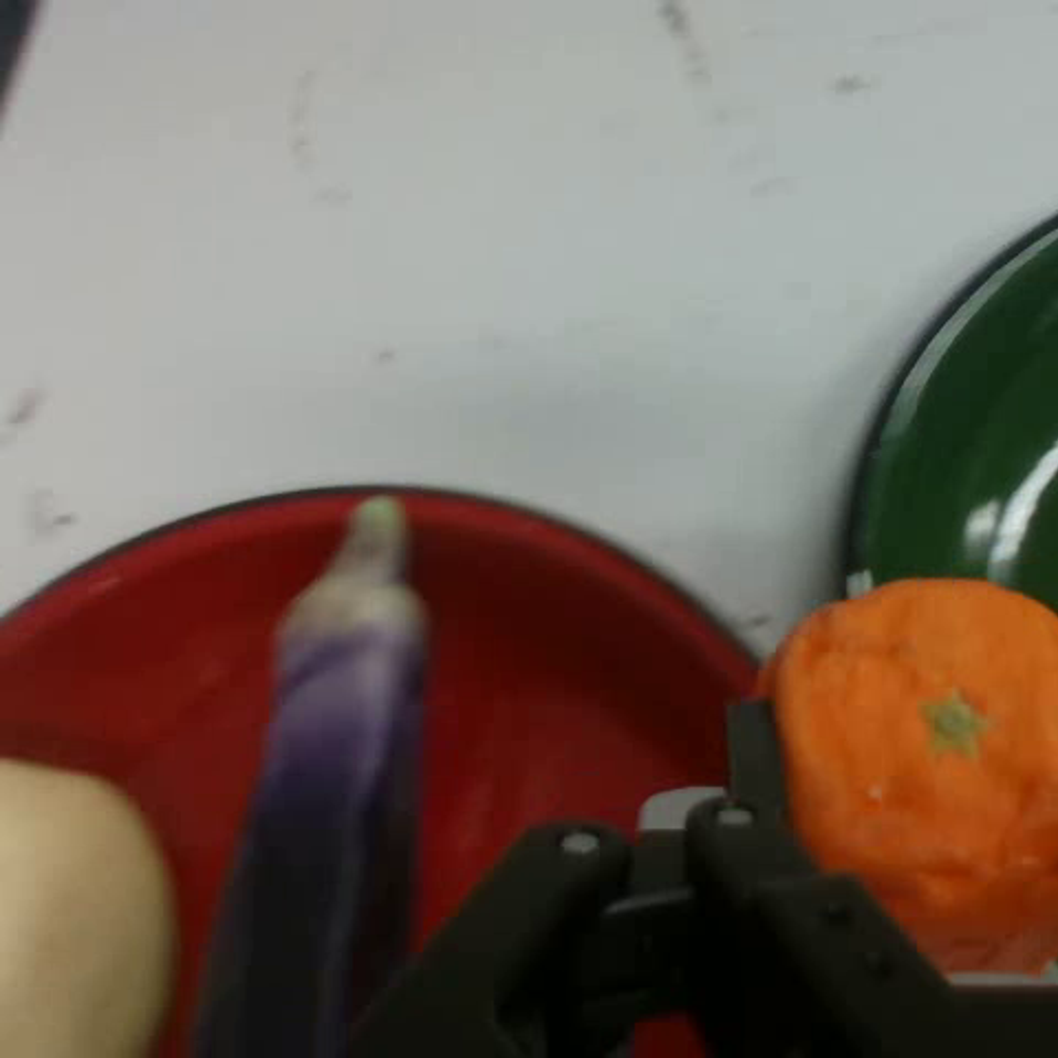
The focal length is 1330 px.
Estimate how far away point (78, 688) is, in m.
0.30
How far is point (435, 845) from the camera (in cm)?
29.3
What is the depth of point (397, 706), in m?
0.27
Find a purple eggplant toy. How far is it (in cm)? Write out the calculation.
Pixel: (333, 752)
Opposite edges: (261, 771), (420, 804)
Size in the image = sqrt((420 - 261)^2 + (804 - 771)^2) = 162 px
True size: about 3.3 cm
Distance from the camera = focal length * true size / size in the image = 1330 * 3.3 / 162 = 27.1 cm
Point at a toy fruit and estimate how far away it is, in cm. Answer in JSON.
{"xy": [946, 761], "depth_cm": 16.0}
